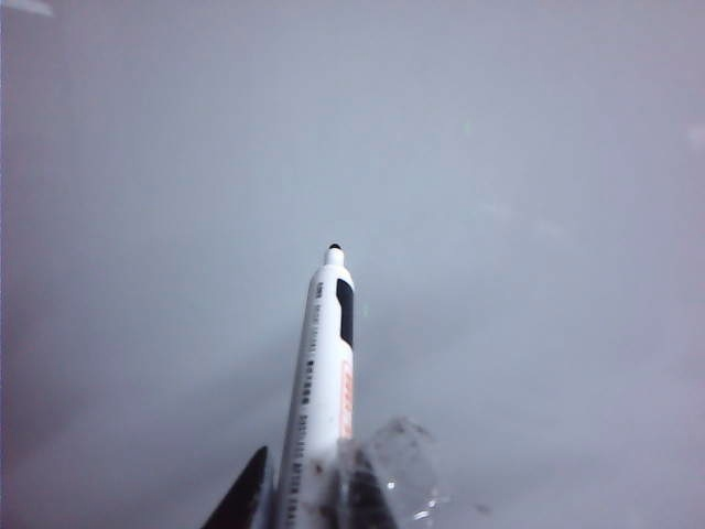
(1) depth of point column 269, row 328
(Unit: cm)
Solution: It's about 33.0 cm away.
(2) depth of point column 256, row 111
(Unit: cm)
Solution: It's about 31.1 cm away.
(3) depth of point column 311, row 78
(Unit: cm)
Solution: It's about 29.3 cm away.
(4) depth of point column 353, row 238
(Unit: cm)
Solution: It's about 29.2 cm away.
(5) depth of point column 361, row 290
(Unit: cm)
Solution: It's about 29.0 cm away.
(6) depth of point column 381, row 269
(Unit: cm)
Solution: It's about 28.4 cm away.
